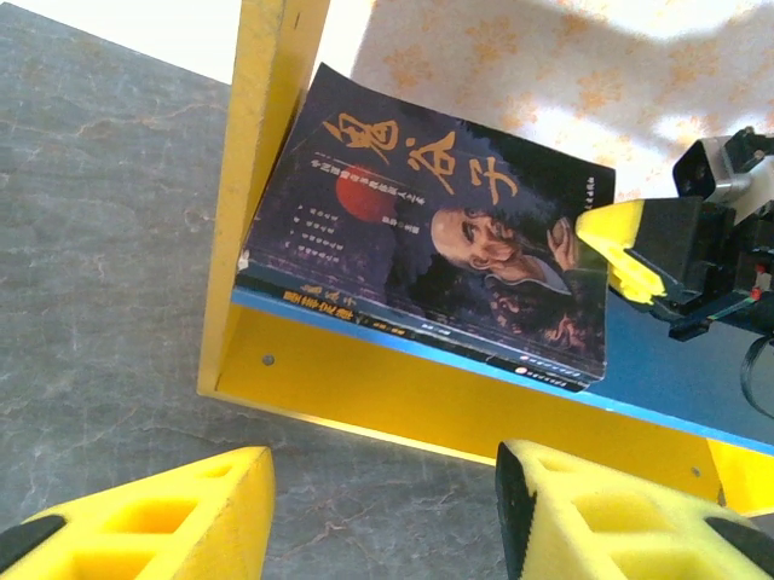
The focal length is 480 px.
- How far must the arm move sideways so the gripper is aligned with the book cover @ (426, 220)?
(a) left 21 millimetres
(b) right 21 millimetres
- b
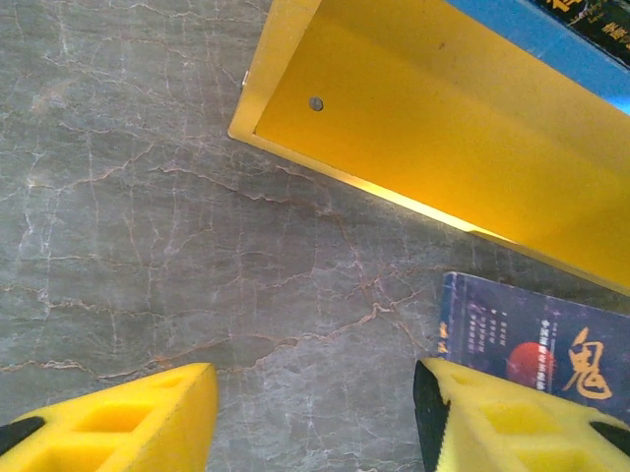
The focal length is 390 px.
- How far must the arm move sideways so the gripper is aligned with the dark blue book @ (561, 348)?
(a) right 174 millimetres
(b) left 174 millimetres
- a
